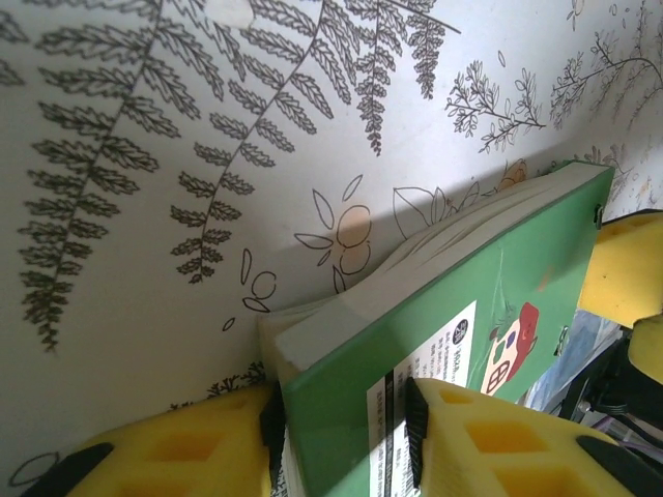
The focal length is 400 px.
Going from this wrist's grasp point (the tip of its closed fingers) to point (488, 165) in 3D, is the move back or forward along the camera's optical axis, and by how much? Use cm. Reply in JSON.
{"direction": "forward", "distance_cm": 2.7}

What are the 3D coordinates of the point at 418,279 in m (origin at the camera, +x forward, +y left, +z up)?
(0.089, -0.018, -0.007)

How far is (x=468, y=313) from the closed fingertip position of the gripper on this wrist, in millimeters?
37

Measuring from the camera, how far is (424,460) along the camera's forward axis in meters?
0.07

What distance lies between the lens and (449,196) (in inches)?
4.40

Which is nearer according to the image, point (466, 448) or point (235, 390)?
point (466, 448)

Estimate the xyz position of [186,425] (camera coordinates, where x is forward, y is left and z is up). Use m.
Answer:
(0.071, 0.026, -0.031)

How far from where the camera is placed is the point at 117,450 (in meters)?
0.06

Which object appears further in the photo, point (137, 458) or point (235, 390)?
point (235, 390)

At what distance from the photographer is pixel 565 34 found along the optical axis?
124 mm

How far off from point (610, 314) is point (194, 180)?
199 millimetres

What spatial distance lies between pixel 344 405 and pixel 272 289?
26 millimetres

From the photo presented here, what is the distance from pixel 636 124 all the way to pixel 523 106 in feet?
0.43

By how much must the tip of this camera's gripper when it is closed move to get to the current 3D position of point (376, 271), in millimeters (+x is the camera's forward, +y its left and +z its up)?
(0, -8, 29)

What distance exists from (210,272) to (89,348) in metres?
0.02

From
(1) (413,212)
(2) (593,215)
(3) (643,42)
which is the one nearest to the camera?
(1) (413,212)

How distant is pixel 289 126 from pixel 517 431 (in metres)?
0.07

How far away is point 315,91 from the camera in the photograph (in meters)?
0.07

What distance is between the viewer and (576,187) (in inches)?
5.05

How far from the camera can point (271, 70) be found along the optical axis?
6.4 cm

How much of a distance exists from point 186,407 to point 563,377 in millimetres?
291

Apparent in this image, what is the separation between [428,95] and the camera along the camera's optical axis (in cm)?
9.2

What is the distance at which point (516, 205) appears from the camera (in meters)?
0.12

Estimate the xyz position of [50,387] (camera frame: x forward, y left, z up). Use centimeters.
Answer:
(5.8, 4.2, -2.0)

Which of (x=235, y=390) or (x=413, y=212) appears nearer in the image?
(x=235, y=390)

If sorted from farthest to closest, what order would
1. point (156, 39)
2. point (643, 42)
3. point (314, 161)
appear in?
point (643, 42) > point (314, 161) > point (156, 39)

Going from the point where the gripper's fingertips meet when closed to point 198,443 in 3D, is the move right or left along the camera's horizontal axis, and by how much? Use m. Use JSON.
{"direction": "left", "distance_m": 0.026}
